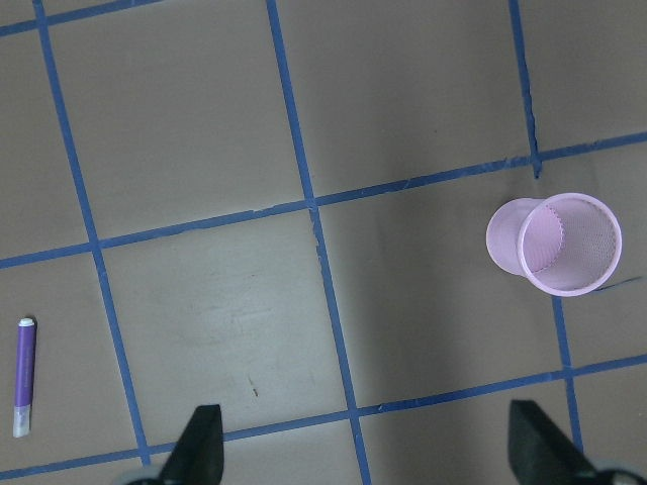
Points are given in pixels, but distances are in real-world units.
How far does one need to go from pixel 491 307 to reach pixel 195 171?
0.35 metres

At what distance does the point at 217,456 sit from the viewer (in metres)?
0.14

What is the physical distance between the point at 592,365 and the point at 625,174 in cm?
21.0

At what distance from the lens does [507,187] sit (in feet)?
1.64

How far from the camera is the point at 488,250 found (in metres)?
0.50

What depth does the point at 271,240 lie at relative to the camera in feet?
1.67

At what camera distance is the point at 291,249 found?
1.668 ft

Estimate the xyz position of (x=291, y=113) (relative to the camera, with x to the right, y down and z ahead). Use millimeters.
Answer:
(-36, -138, 494)

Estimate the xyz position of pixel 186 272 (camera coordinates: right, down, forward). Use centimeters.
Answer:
(-15.3, 3.1, 51.2)

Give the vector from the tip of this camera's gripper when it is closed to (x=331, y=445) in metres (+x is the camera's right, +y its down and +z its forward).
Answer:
(-0.007, 0.169, 0.369)

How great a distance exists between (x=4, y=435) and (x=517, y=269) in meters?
0.59

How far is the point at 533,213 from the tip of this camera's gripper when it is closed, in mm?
304

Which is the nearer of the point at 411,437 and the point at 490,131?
the point at 490,131

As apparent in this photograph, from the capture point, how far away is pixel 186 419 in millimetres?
528

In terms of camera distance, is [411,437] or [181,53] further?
[411,437]

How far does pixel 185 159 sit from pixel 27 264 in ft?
0.69

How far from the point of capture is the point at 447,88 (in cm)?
49.0

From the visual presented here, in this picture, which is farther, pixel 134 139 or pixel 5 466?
pixel 5 466

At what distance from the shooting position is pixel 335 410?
52.5 cm

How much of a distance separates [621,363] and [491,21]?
1.293ft

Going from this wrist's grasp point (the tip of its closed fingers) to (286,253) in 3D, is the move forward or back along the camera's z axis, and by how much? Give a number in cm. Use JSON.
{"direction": "forward", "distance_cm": 34.8}

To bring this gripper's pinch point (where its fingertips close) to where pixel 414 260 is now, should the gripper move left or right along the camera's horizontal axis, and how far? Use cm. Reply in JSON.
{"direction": "right", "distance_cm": 8.4}

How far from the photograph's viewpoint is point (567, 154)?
494 millimetres

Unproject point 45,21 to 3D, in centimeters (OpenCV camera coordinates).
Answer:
(-29.3, -23.3, 48.8)

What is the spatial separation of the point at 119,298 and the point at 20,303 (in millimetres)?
111
